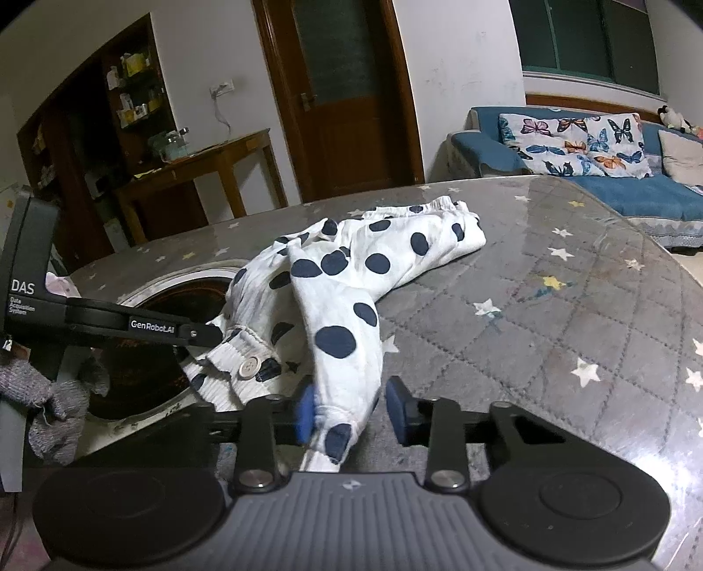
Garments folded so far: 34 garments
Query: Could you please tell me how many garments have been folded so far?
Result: 34 garments
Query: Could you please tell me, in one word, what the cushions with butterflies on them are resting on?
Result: Sofa
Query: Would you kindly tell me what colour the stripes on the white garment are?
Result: It has dark spots, not stripes.
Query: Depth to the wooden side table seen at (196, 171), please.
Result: Relative to the camera, the wooden side table seen at (196, 171) sits at a depth of 1.41 metres.
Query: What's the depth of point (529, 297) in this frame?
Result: The estimated depth of point (529, 297) from the camera is 0.24 metres.
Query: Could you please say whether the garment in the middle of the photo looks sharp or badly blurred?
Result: It looks fairly sharp.
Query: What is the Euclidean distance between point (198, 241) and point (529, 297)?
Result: The direct distance between point (198, 241) and point (529, 297) works out to 0.53 metres.
